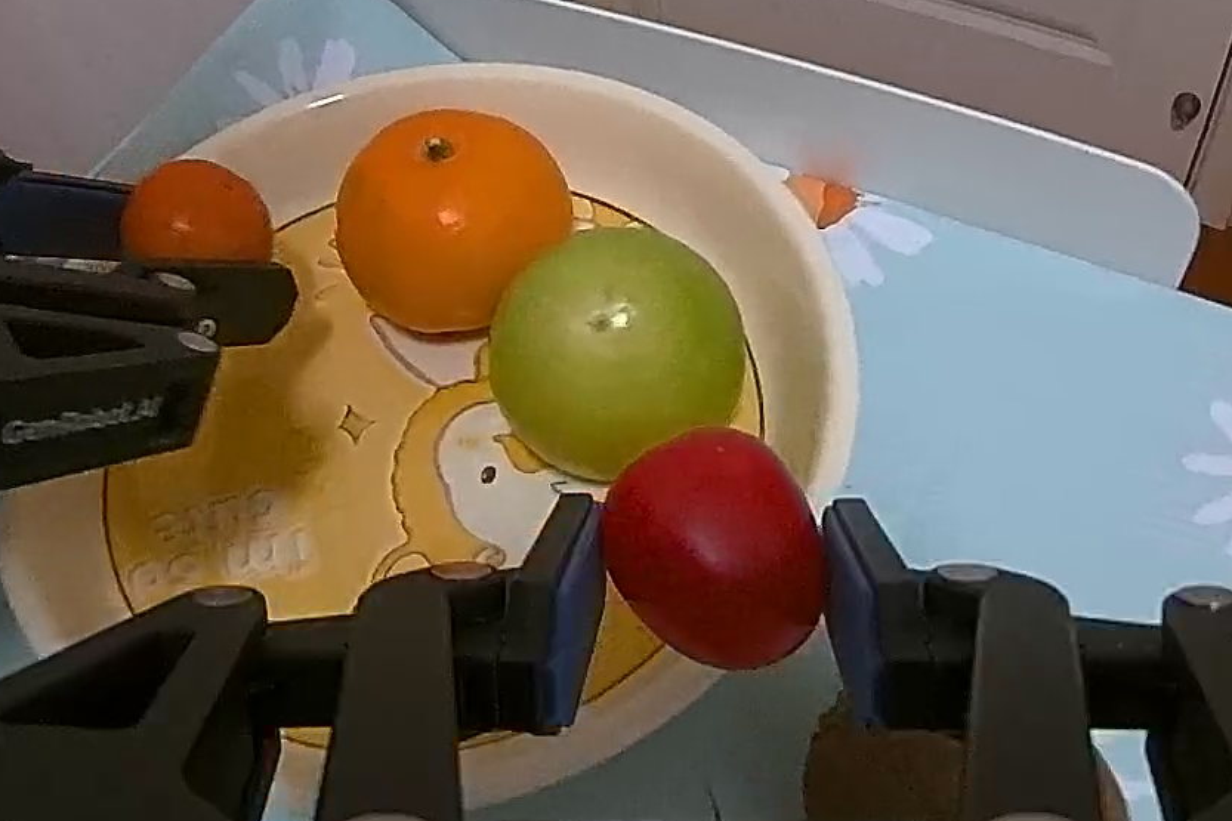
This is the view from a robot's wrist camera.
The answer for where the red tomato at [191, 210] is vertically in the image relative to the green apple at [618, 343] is up.
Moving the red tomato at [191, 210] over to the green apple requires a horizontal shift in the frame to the right.
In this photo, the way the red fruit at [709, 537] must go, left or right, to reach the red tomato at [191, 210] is left.
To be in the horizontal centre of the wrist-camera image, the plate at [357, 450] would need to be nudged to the right.
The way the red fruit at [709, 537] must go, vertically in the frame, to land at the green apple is up.
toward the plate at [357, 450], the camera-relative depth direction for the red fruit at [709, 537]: farther
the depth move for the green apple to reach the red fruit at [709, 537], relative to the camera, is closer
